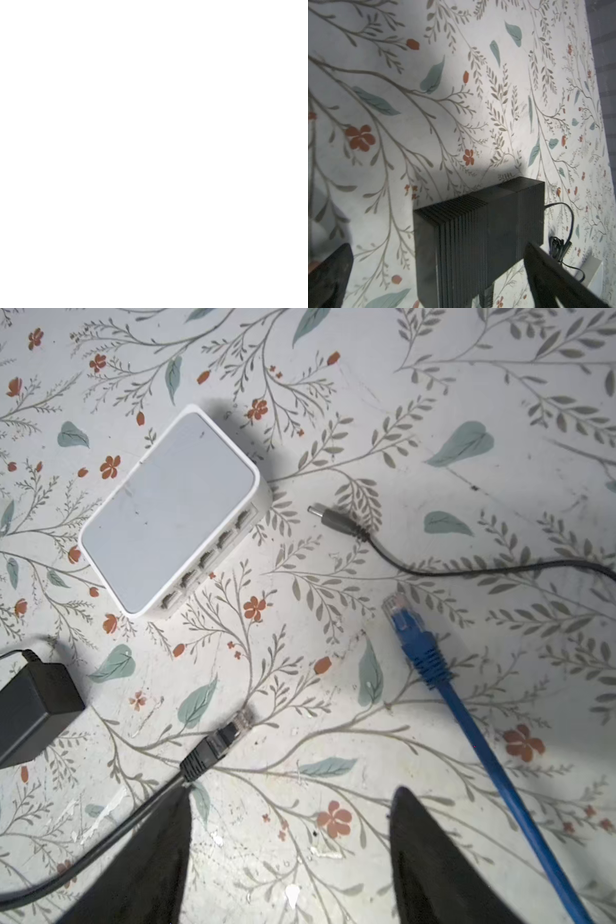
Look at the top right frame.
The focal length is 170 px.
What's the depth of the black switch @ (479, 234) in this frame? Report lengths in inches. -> 5.1 in.
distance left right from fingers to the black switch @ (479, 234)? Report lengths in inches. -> Right 1.3 in.
